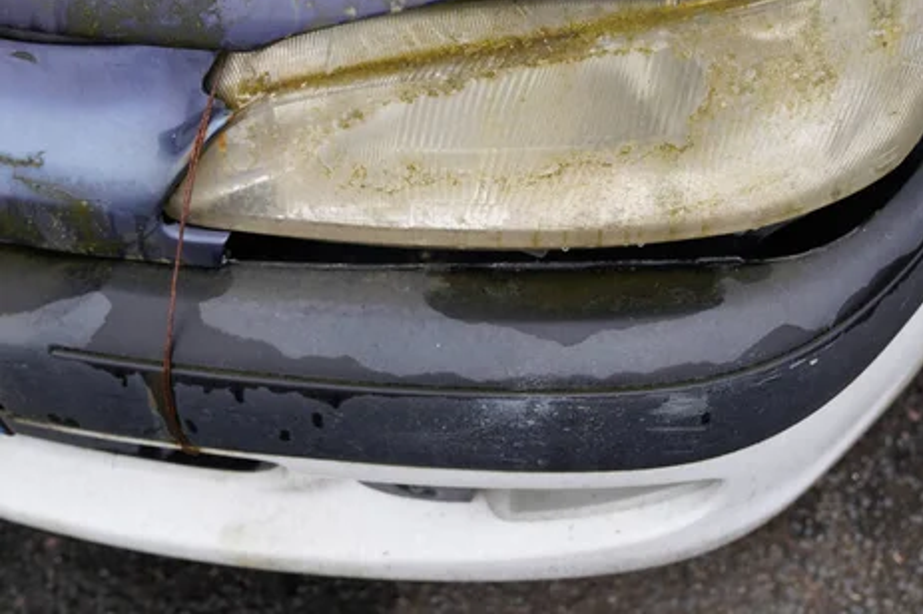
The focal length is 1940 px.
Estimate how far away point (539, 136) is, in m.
1.187
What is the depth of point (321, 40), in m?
1.202
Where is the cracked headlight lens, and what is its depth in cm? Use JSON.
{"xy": [599, 106], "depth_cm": 118.9}
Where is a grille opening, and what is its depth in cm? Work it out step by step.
Location: (142, 451)
Edges: (14, 429), (270, 469)
Apparent size = √((270 − 14)² + (469 − 429)²) = 259 px
Real size ≈ 18.5 cm
Depth = focal length × real size ÷ apparent size = 1940 × 18.5 ÷ 259 = 138.6 cm
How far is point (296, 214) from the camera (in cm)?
120.1
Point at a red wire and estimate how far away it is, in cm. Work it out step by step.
Location: (174, 290)
Edges: (182, 449), (214, 86)
Apparent size = √((214 − 182)² + (449 − 86)²) = 364 px
Real size ≈ 22.9 cm
Depth = focal length × real size ÷ apparent size = 1940 × 22.9 ÷ 364 = 122.0 cm
